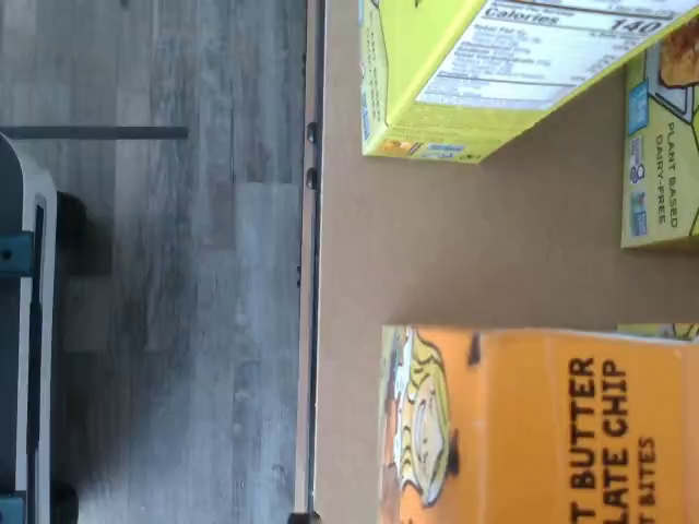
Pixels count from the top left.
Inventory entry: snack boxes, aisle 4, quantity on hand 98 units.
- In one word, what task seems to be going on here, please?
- Picking
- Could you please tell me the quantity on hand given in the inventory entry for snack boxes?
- The entry gives 98 units on hand.
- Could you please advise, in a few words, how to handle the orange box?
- Grip its sides gently, without crushing.
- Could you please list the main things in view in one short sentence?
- There are several food boxes on a brown surface, a grey wood-look floor, and part of a black and white object at the left edge.
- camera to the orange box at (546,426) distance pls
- 0.112 m
